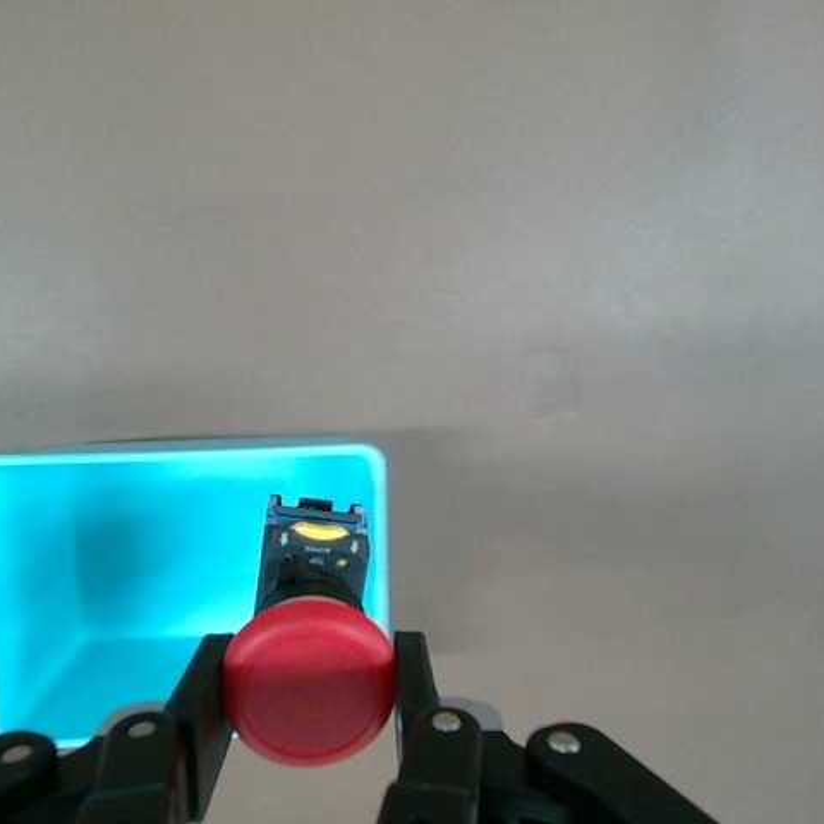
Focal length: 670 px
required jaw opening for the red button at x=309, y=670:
0.036 m
